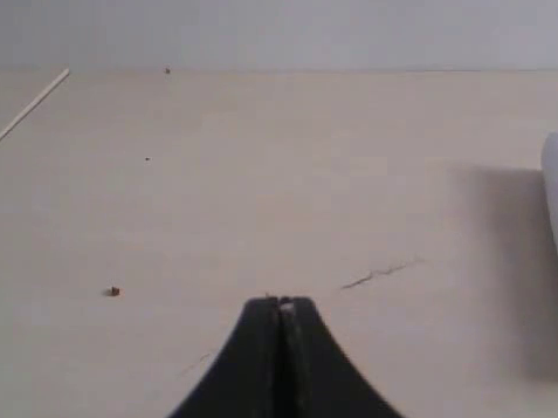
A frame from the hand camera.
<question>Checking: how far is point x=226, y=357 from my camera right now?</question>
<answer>9.1 centimetres</answer>
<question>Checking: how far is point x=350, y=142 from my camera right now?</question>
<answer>53.9 centimetres</answer>
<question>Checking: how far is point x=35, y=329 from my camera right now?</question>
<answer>36.9 centimetres</answer>
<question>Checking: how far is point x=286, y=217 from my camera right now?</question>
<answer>45.1 centimetres</answer>
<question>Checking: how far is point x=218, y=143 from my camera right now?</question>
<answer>54.9 centimetres</answer>
